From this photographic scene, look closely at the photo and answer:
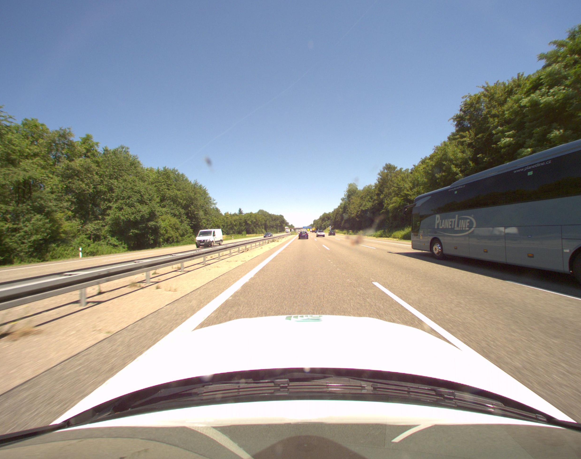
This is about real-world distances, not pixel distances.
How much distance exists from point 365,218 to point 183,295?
62808 millimetres

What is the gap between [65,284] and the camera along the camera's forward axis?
14.4ft

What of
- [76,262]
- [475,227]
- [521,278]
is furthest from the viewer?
[76,262]

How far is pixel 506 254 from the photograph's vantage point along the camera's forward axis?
6.99 m

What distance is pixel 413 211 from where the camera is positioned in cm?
1284

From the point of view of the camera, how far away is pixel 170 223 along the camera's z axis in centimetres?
4466

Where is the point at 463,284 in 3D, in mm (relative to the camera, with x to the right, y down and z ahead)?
(4706, 1473, 6006)

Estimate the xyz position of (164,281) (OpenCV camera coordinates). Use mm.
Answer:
(-4084, 1680, 7671)

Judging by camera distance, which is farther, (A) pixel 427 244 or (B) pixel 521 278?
(A) pixel 427 244

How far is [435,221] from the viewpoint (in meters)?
10.9

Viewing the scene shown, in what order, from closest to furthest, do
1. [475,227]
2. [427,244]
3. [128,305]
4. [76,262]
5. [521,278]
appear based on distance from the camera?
[128,305] → [521,278] → [475,227] → [427,244] → [76,262]

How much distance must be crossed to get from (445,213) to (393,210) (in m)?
33.2

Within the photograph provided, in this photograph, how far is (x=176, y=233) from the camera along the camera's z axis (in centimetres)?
4662

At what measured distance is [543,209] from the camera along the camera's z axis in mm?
5865

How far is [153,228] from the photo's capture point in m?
40.9

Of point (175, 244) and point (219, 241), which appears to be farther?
point (175, 244)

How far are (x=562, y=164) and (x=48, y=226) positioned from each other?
38222 mm

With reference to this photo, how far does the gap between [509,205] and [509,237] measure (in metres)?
1.01

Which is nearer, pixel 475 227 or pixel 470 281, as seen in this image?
pixel 470 281

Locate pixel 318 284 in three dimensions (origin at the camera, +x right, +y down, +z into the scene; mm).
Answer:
(821, 1559, 6564)

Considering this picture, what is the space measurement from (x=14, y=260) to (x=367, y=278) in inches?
1249

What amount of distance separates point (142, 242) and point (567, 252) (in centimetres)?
4601

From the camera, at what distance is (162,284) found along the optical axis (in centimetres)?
706
